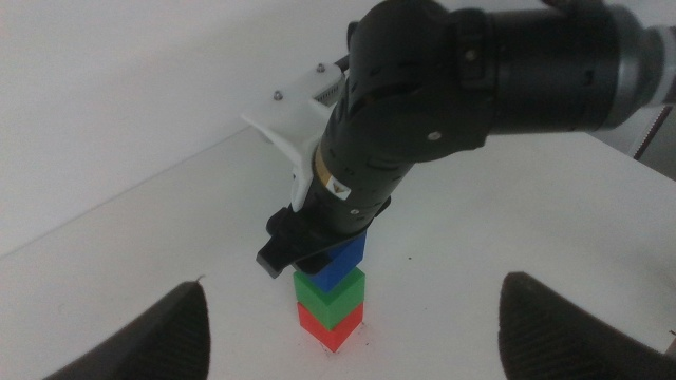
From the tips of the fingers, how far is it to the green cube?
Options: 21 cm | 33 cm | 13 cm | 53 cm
33 cm
